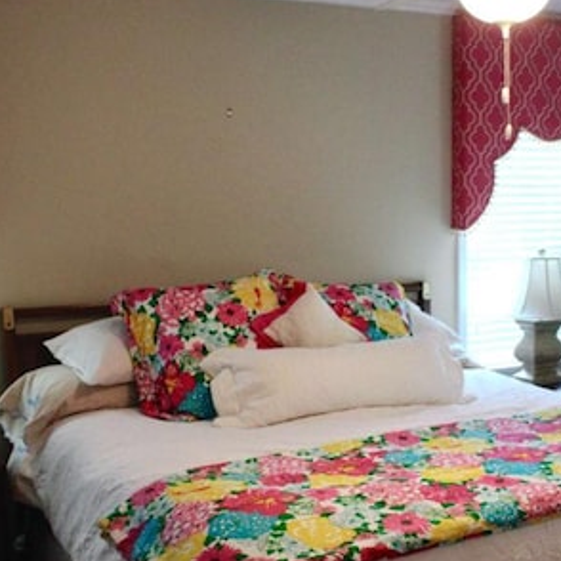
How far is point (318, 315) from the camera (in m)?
3.773
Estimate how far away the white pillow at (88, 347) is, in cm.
359.8
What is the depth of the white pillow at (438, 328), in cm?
421.9
